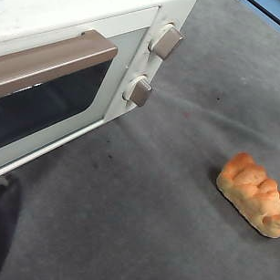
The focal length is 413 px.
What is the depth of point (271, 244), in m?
0.491
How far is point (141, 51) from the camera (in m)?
0.410
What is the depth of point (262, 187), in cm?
48.2
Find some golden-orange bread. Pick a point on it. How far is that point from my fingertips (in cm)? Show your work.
Where the fingertips would meet: pixel (160, 183), depth ≈ 12.3 cm
Golden-orange bread: pixel (258, 194), depth ≈ 47.5 cm
Ahead = object depth − fingertip depth = 47.5 − 12.3 = 35.2 cm
Right of the fingertips ≈ 11.4 cm
Down from the fingertips ≈ 9.7 cm
Total distance = √(ahead² + right² + down²) = √(35.2² + 11.4² + 9.7²) = 38.3 cm
